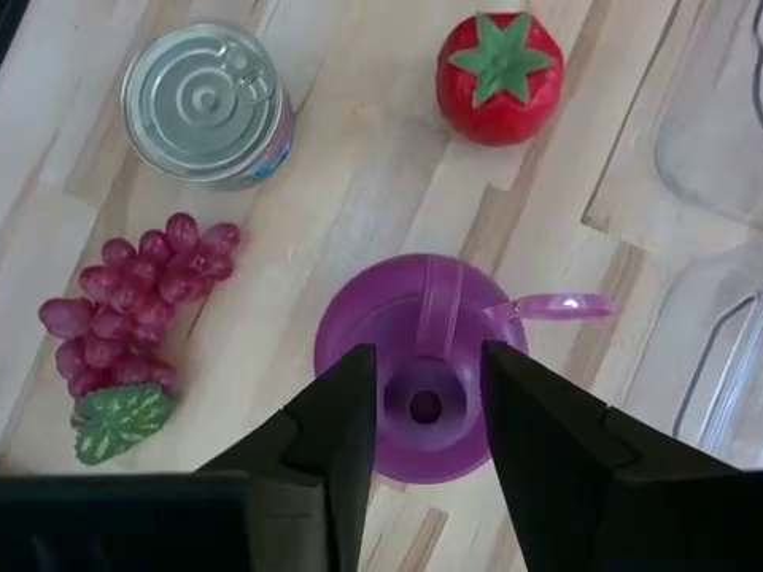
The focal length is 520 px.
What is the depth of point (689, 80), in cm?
29.5
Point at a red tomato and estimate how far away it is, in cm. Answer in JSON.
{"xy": [499, 48], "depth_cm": 24.1}
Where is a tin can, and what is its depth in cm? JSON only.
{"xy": [204, 96], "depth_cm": 26.9}
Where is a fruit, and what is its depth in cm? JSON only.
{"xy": [65, 312], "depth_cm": 25.5}
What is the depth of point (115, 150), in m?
0.312
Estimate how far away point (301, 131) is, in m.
0.306
